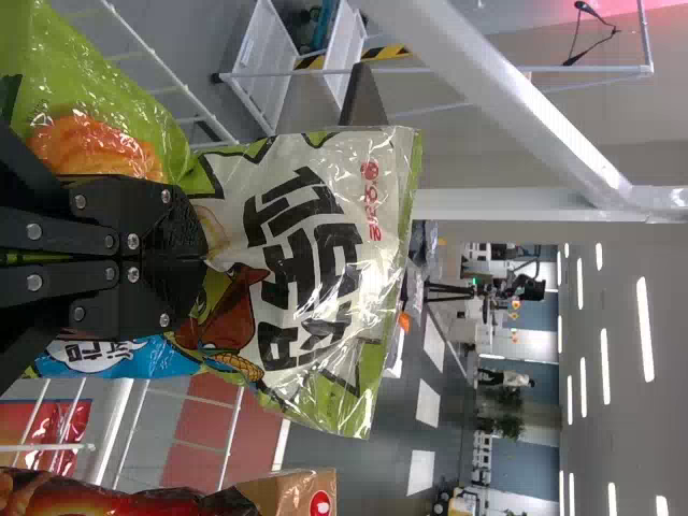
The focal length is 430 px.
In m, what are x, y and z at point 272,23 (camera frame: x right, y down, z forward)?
(-0.372, -1.138, 2.053)

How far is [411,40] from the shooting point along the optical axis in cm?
15.4

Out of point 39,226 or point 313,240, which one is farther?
point 313,240

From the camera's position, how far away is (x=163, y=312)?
14.6 cm

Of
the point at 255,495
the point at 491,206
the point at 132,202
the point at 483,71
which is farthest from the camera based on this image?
the point at 491,206

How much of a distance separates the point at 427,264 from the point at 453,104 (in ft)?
2.13

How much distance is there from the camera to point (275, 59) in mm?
2099

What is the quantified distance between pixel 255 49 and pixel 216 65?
0.789 ft

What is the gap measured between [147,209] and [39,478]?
0.16 metres

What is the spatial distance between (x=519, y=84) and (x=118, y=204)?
0.15 metres

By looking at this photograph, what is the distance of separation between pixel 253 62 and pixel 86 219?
2050mm

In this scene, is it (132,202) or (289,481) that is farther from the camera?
(289,481)

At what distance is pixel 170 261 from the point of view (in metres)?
0.15

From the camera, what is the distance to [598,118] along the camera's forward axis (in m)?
1.56

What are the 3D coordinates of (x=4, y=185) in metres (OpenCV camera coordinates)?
(-0.082, -0.017, 0.100)

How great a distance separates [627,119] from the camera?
1.52m

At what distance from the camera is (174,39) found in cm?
159.3

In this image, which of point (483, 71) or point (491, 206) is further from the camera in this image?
point (491, 206)

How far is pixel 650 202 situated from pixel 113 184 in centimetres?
25.2

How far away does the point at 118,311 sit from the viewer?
12.7 centimetres

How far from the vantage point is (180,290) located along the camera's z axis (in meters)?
0.15

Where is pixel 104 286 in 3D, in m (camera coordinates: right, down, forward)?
(-0.069, 0.009, 0.119)

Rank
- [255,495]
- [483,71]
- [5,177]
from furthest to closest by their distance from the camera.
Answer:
[255,495]
[483,71]
[5,177]
